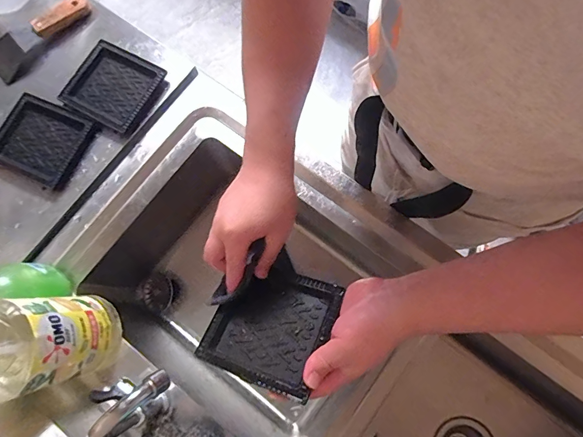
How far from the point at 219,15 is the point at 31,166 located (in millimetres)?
1527

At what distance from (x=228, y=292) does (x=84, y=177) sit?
350 mm

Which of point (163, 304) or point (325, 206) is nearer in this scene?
point (325, 206)

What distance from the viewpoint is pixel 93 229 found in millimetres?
603

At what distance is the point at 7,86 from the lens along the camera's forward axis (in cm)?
66.9

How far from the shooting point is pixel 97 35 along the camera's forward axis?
27.63 inches

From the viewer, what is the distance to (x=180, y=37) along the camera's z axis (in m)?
1.79

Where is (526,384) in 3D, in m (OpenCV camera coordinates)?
(0.449, 0.317, 0.703)

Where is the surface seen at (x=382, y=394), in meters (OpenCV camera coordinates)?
(0.124, 0.241, 0.511)

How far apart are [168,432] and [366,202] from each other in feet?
1.35

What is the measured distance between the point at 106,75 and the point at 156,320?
0.46 meters

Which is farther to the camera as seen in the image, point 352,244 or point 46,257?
point 352,244

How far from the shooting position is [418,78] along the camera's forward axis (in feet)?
1.00

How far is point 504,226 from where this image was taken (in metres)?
0.53

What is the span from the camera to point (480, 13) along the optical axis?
22.4 cm

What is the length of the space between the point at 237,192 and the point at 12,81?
549 mm

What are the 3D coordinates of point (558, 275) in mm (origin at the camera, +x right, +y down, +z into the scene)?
(218, 47, 300)

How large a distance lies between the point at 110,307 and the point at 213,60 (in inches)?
57.96

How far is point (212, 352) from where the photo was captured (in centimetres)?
41.0

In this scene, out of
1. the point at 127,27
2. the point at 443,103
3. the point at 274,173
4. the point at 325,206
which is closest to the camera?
the point at 443,103

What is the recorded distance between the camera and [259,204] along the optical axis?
1.265ft

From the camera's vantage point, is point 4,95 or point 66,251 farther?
point 4,95

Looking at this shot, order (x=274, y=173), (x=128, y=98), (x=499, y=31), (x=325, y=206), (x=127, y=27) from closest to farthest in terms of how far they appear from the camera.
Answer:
1. (x=499, y=31)
2. (x=274, y=173)
3. (x=325, y=206)
4. (x=128, y=98)
5. (x=127, y=27)
